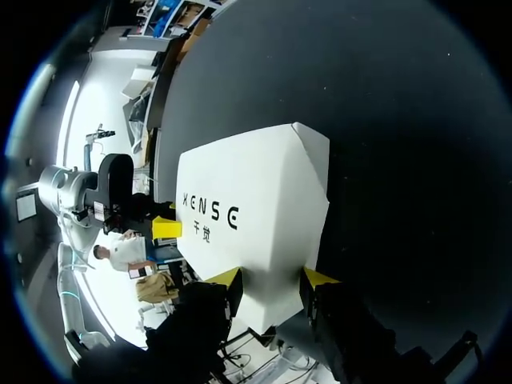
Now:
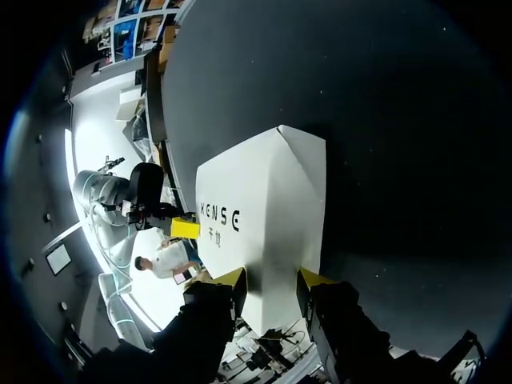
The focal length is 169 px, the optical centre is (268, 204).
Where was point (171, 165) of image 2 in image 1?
[156, 154]
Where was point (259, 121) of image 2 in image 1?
[259, 115]
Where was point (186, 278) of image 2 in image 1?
[141, 275]
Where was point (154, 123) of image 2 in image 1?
[154, 109]
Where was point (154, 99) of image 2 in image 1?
[162, 86]
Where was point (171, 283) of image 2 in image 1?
[125, 276]
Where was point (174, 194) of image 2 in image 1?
[149, 185]
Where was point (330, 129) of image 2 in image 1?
[330, 129]
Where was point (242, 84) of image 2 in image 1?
[253, 80]
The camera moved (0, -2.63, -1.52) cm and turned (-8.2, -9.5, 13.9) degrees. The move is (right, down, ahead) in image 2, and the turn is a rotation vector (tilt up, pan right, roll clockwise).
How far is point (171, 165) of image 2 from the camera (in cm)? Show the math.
Match in image 1: (156, 154)
Lens distortion: too large to triangulate
Depth ~ 117.2 cm
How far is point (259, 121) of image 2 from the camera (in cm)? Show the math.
Match in image 1: (259, 115)
Lens distortion: too large to triangulate
Depth ~ 16.1 cm
